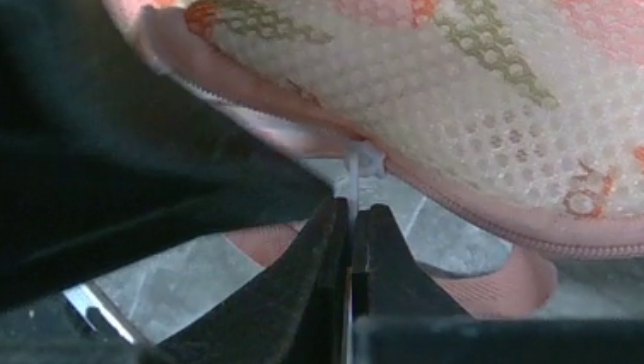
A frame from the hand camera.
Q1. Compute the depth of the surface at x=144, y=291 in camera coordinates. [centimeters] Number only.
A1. 27.6

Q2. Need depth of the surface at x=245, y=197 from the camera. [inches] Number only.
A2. 5.7

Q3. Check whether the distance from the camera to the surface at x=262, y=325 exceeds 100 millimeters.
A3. No.

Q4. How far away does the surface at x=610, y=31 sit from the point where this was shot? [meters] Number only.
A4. 0.126

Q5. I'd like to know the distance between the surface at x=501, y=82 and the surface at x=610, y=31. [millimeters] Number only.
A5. 21

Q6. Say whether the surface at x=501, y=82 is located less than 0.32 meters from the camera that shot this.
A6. Yes.

